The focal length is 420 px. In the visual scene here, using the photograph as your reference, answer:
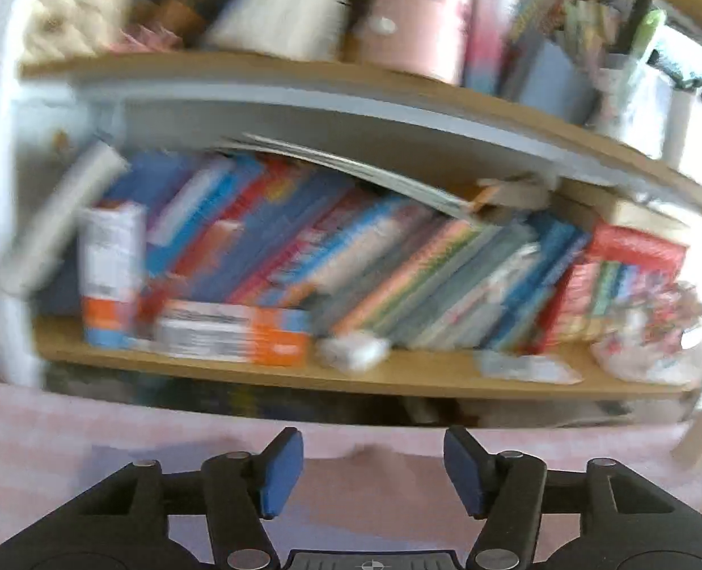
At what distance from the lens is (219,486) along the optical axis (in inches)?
3.12

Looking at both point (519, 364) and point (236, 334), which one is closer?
point (236, 334)

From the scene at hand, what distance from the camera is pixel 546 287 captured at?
0.477m

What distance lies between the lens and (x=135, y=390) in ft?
1.436

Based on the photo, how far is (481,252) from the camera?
459 millimetres

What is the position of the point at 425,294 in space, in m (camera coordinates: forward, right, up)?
(0.467, 0.083, -0.010)

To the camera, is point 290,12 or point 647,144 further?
point 647,144

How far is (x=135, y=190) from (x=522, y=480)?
1.418ft

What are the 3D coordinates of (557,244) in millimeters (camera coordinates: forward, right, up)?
(470, 249, 54)

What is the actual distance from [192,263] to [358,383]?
0.695 ft

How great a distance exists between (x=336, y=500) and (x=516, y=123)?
0.362 meters

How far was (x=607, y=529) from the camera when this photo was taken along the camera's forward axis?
55 millimetres

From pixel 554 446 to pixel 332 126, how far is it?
48.6 centimetres

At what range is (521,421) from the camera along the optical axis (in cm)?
49.2

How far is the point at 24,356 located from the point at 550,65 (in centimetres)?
59.2

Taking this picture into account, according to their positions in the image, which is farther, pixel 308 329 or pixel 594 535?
pixel 308 329

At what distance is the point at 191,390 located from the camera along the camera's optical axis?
0.476m

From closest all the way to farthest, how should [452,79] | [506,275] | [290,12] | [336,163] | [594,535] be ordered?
[594,535]
[290,12]
[452,79]
[336,163]
[506,275]

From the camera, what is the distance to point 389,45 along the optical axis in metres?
0.305

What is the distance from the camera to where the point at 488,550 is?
2.22 inches

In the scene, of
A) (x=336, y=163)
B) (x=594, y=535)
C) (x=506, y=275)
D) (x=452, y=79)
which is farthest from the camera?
(x=506, y=275)

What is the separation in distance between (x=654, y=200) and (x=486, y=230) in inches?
10.05

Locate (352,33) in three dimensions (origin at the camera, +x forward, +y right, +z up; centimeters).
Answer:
(31.9, -0.2, 21.7)
